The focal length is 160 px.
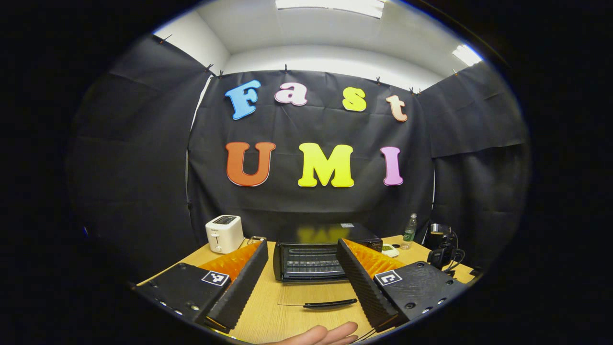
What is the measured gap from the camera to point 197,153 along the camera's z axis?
78.0 cm

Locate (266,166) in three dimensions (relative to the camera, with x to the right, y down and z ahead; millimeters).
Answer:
(-216, -60, 861)

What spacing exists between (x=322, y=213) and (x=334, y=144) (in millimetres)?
473

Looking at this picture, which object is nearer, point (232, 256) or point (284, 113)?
point (232, 256)

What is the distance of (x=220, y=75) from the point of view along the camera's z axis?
88.9 cm

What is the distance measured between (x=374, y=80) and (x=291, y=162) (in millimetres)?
1112

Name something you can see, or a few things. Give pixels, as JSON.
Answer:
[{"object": "glass door", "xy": [318, 293]}]

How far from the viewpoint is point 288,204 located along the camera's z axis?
0.843 meters

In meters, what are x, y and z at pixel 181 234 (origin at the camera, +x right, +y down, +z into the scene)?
(-0.759, 0.414, 0.652)

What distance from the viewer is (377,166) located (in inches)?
35.10

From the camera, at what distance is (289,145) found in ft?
2.914

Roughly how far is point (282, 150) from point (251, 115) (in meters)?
0.362

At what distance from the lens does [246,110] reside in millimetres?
891

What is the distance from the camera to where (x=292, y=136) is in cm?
89.6

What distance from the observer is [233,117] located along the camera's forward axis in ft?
2.907

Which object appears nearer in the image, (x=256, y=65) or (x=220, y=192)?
(x=220, y=192)

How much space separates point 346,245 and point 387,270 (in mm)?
55
